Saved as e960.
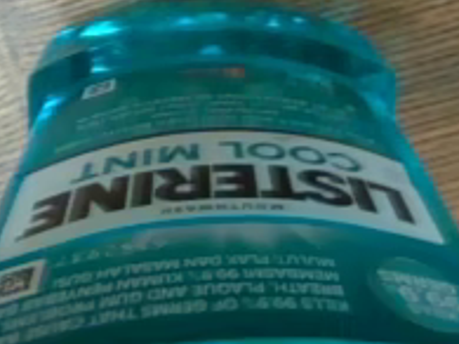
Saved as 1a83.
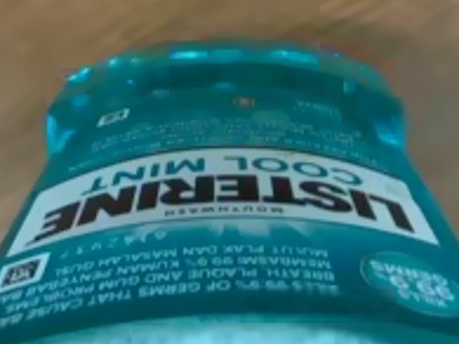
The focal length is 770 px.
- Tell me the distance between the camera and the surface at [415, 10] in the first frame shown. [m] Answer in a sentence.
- The surface at [415, 10] in the first frame shown lies at roughly 0.181 m from the camera.
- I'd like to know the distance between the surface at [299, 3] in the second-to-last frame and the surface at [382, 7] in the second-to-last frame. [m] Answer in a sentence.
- Between the surface at [299, 3] in the second-to-last frame and the surface at [382, 7] in the second-to-last frame, the distance is 0.020 m.
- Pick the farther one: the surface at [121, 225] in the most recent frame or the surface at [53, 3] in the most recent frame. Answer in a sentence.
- Of the two, the surface at [121, 225] in the most recent frame and the surface at [53, 3] in the most recent frame, the farther is the surface at [53, 3] in the most recent frame.
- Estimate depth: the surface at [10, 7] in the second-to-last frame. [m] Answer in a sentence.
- The camera's distance to the surface at [10, 7] in the second-to-last frame comes out to 0.178 m.
